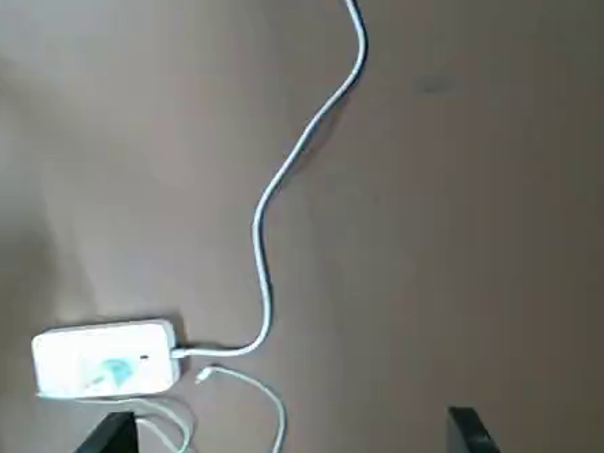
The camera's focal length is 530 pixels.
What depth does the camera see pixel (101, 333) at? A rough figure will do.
677 millimetres.
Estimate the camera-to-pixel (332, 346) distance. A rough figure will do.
658 millimetres.
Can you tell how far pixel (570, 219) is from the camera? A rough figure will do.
601 millimetres.
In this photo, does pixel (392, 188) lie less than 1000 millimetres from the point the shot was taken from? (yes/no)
Yes.
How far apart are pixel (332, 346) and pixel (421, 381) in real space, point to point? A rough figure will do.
117 millimetres.
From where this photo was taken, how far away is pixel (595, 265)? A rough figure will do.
600 millimetres.
